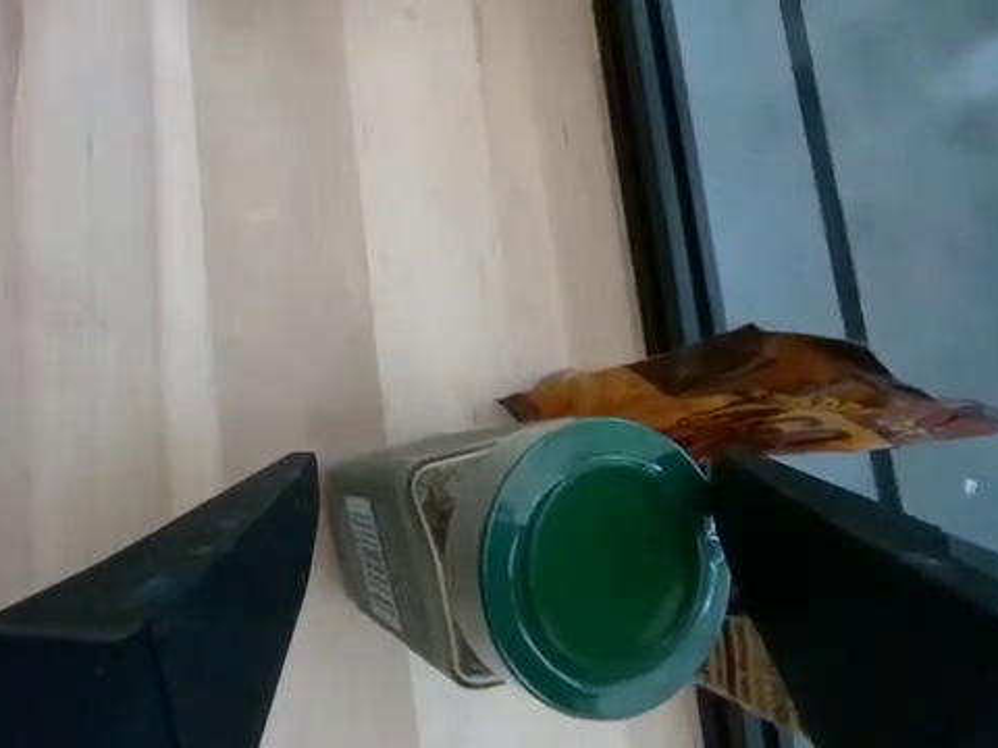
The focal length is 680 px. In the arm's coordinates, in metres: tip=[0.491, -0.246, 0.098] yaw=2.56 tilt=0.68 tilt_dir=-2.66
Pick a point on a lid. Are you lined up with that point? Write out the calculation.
Lid: pixel (601, 562)
Spot straight below the gripper: (505, 484)
Error right in the image ~ 0.007 m
Error up in the image ~ -0.012 m
Image right, in the arm's axes = (cos(yaw), sin(yaw)) = (cos(2.56), sin(2.56)) = (-0.836, 0.549)
Image up, in the arm's axes = (-sin(yaw), cos(yaw)) = (-0.549, -0.836)
Move = error right * image right + error up * image up = 0.007 * (-0.836, 0.549) + (-0.012) * (-0.549, -0.836) = (0.001, 0.014) m
Goal = tip + move = (0.491, -0.246) + (0.001, 0.014) = (0.492, -0.232) m
Length of the move = sqrt(0.001**2 + 0.014**2) = 0.014 m
Lined up (within 0.02 m)? 0.014 < 0.02, so yes
